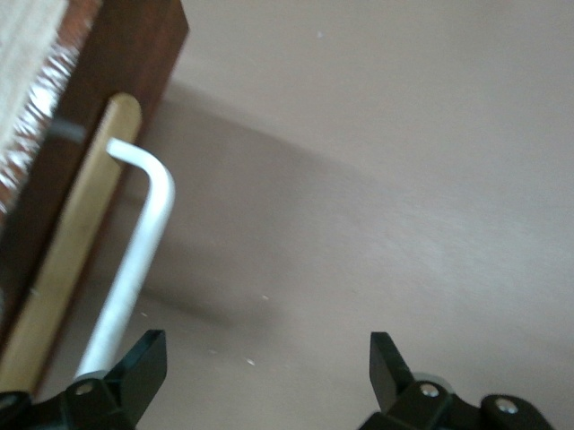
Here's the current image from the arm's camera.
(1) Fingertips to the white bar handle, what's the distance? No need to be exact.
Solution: 72mm
